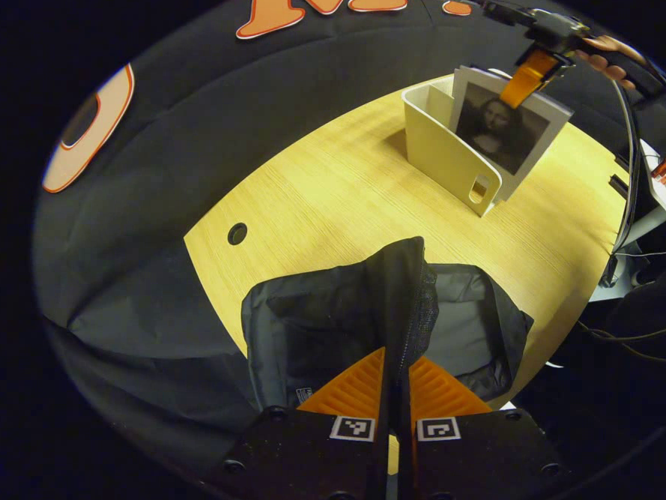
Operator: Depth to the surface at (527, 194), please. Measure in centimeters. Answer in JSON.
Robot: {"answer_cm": 37.5}
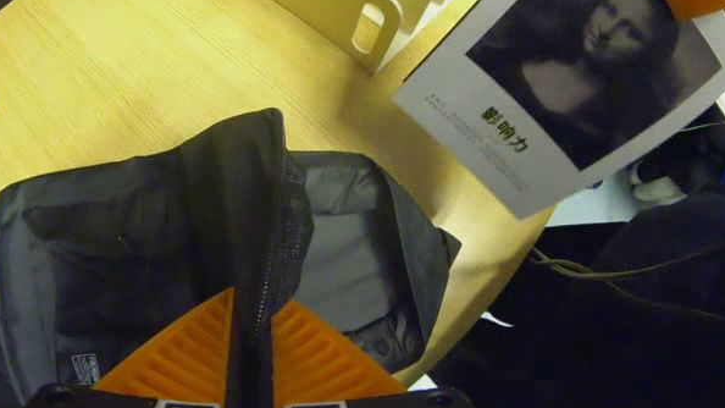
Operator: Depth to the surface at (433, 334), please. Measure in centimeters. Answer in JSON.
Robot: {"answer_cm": 42.0}
